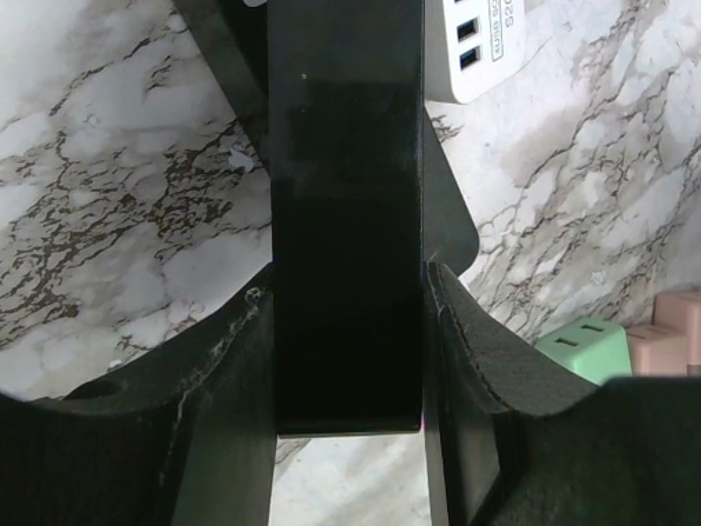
Which do the jaws come closer to, the power strip near x=476, y=32 or the teal plug? -> The answer is the power strip.
Can you see if the marble near x=33, y=211 is left of the fingertips? Answer yes or no. -> Yes
From the tips of the fingers, how far forward along the approach axis is the marble near x=33, y=211 (cm)? -> 2.5 centimeters more.
